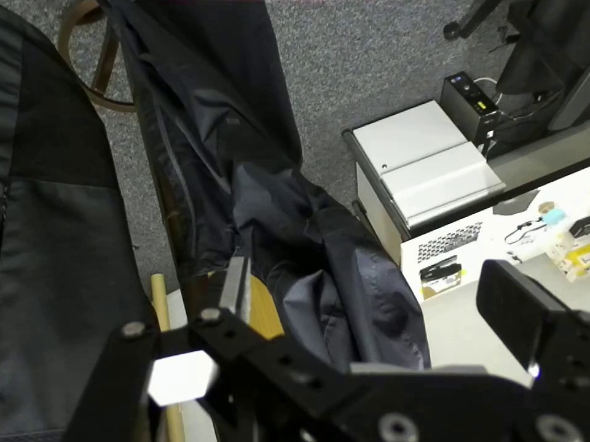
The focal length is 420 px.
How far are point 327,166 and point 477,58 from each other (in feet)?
2.896

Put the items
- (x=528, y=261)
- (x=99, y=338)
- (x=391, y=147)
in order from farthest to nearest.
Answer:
(x=528, y=261) > (x=391, y=147) > (x=99, y=338)

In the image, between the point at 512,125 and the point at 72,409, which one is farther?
the point at 512,125

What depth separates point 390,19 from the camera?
1691mm

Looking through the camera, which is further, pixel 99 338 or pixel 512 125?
pixel 512 125

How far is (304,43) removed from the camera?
164.6cm

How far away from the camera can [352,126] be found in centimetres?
211.2

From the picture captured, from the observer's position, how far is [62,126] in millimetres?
416

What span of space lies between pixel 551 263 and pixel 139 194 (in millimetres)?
2160

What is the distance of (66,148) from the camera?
1.314ft

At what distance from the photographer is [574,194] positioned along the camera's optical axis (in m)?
1.820

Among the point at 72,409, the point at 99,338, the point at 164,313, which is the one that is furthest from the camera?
the point at 164,313

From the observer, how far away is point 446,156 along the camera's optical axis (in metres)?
1.897

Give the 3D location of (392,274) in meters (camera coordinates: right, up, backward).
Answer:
(0.071, -0.039, -0.310)

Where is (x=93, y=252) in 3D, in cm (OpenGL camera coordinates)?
(-17.1, -2.7, -34.9)

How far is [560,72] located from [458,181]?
2.274ft

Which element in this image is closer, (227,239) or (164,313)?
(227,239)

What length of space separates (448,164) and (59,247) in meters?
1.786

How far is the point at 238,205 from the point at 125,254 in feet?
0.365

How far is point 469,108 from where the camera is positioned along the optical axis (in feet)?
6.335

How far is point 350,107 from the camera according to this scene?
6.564 ft

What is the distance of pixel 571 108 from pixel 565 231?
1.145 m

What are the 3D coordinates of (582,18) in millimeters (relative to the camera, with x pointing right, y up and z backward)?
(848, 599, -1273)
